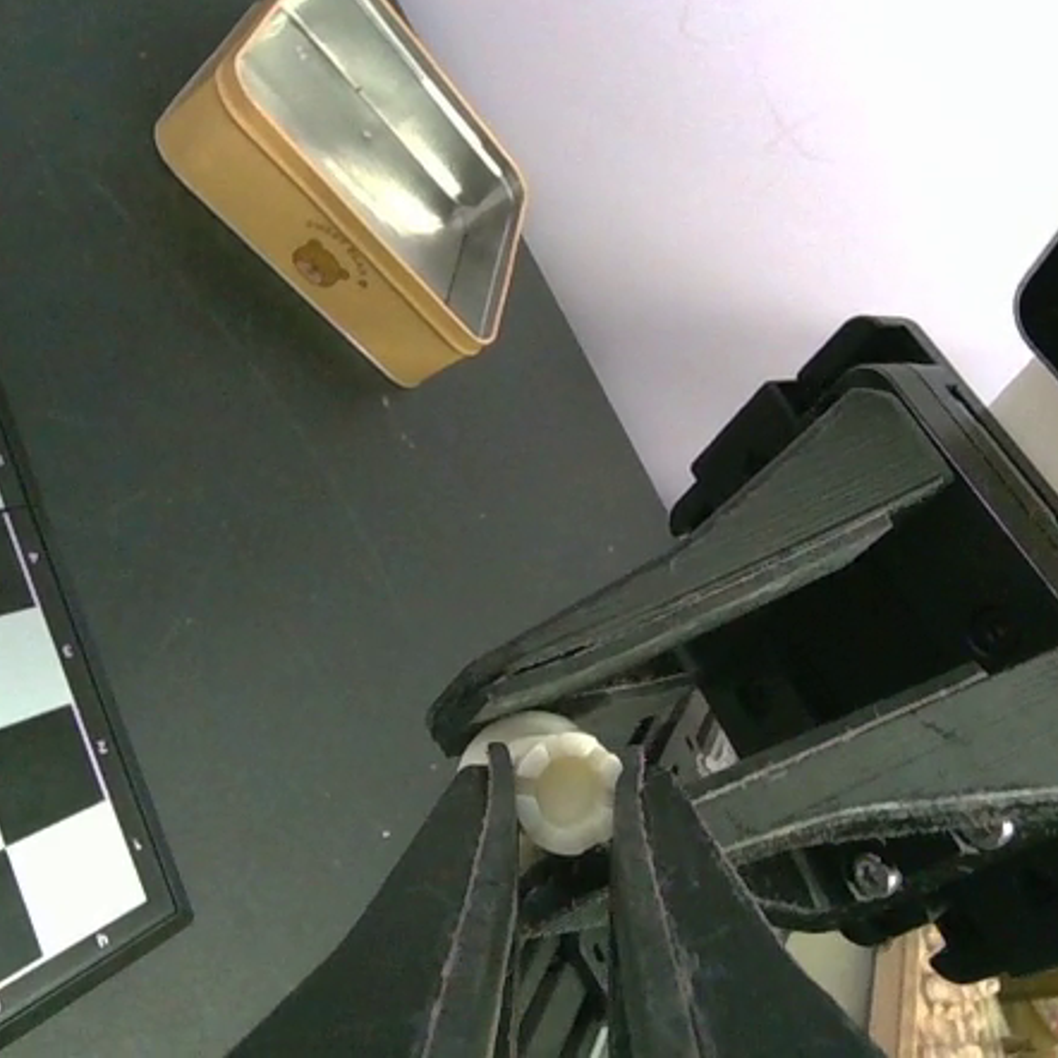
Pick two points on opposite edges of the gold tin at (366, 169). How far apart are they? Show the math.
Actual size ~ 18.7 cm
Edge pixels: (232, 35), (501, 304)
Size in the image = sqrt((501 - 232)**2 + (304 - 35)**2) = 380 px
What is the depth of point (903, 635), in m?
0.15
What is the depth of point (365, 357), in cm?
49.6
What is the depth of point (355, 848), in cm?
37.5
